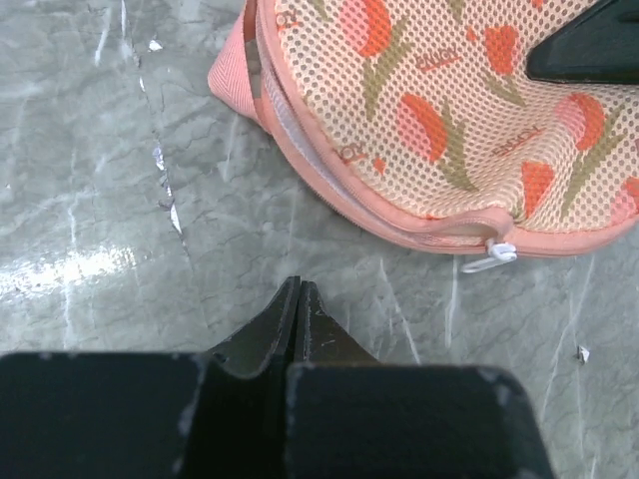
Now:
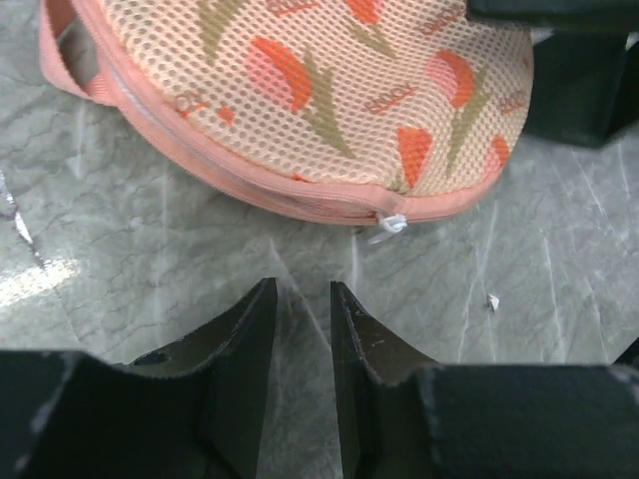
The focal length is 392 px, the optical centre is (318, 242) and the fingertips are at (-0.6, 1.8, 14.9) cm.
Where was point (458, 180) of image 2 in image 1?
[576, 220]
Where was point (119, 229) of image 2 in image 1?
[252, 231]
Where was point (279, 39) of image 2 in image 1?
[423, 94]
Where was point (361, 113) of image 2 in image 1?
[489, 158]
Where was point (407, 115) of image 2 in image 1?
[533, 151]
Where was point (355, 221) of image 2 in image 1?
[462, 249]
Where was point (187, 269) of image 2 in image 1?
[305, 277]
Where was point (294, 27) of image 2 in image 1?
[436, 82]
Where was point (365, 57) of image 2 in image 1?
[496, 107]
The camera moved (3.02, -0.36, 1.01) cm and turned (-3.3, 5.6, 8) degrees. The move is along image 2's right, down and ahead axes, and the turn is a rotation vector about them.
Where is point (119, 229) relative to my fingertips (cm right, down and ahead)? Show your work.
Match in image 1: (252, 231)
Lens distortion: small
Corrected for the turn = (252, 231) rotated by (3.3, -5.6, -8) degrees = (209, 220)
Parallax in x = 209 − 119 = 90 px
Pixels from centre = 209 − 318 = -109 px
Depth = (focal length × move right − pixels from centre × move ahead) ÷ parallax = (392 × 3.02 − (-109) × 1.01) ÷ 90 = (1183.84 − (-110.09)) ÷ 90 = 1293.93 ÷ 90 = 14.4 cm
Right of the camera = (x − centre x) × depth ÷ focal length = (119 − 318) × 14.4 ÷ 392 = -7.3 cm
Down from the camera = (y − centre y) × depth ÷ focal length = (229 − 242) × 14.4 ÷ 392 = -0.5 cm
From the fingertips = (right, down, depth) − fingertips = (-7.3, -0.5, 14.4) − (-0.6, 1.8, 14.9) = (-6.7, -2.3, -0.5) cm
Between the fingers? no
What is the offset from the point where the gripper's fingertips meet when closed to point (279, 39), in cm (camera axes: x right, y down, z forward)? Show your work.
Match in image 1: (423, 94)
Lens distortion: small
Corrected for the turn = (423, 94) rotated by (3.3, -5.6, -8) degrees = (362, 60)
Parallax in x = 362 − 279 = 83 px
Pixels from centre = 362 − 318 = 44 px
Depth = (focal length × move right − pixels from centre × move ahead) ÷ parallax = (392 × 3.02 − 44 × 1.01) ÷ 83 = (1183.84 − 44.44) ÷ 83 = 1139.4 ÷ 83 = 13.7 cm
Right of the camera = (x − centre x) × depth ÷ focal length = (279 − 318) × 13.7 ÷ 392 = -1.4 cm
Down from the camera = (y − centre y) × depth ÷ focal length = (39 − 242) × 13.7 ÷ 392 = -7.1 cm
From the fingertips = (right, down, depth) − fingertips = (-1.4, -7.1, 13.7) − (-0.6, 1.8, 14.9) = (-0.8, -8.9, -1.2) cm
Between the fingers? no
